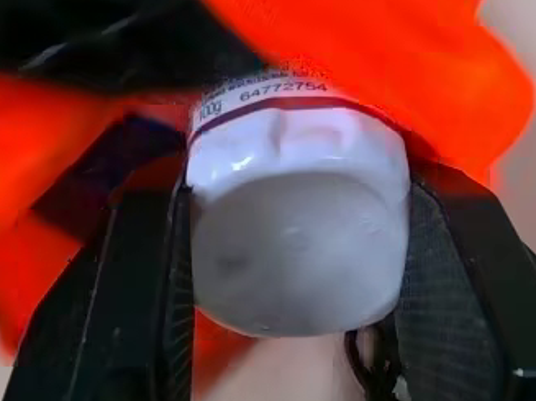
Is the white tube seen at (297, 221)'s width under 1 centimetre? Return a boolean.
False
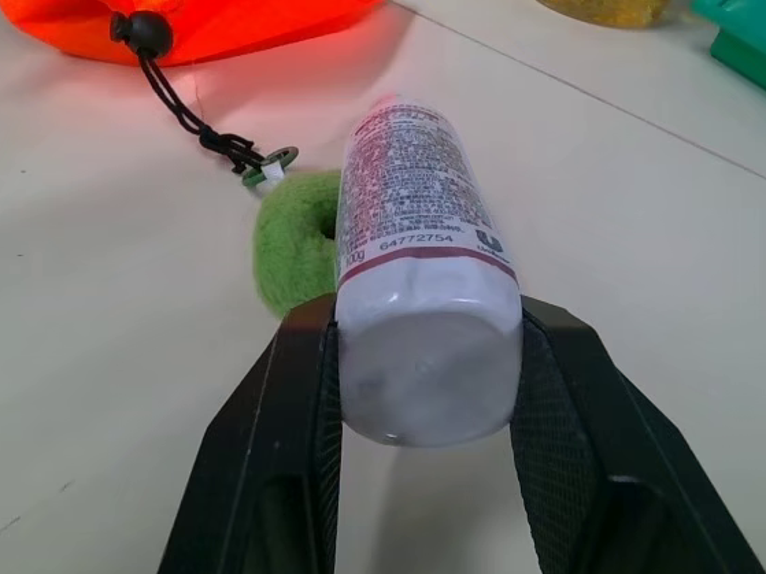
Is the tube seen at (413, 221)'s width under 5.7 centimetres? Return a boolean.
True
